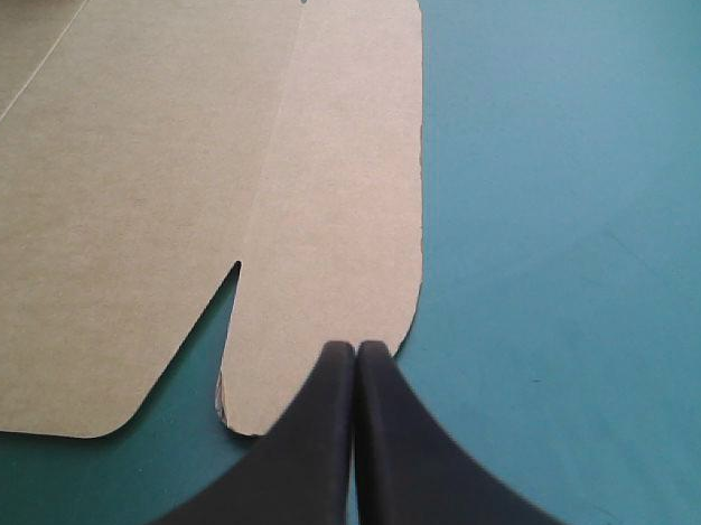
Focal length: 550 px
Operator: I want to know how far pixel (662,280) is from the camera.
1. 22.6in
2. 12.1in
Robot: 2
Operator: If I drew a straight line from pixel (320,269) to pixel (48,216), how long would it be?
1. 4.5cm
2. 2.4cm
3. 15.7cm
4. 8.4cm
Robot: 3
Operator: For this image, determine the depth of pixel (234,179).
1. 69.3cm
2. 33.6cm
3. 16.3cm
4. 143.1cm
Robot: 2
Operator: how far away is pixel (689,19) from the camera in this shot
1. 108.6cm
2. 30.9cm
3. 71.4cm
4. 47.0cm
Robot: 4
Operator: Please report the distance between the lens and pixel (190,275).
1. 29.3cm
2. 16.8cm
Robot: 1
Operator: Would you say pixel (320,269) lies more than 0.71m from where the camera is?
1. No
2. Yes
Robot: 1
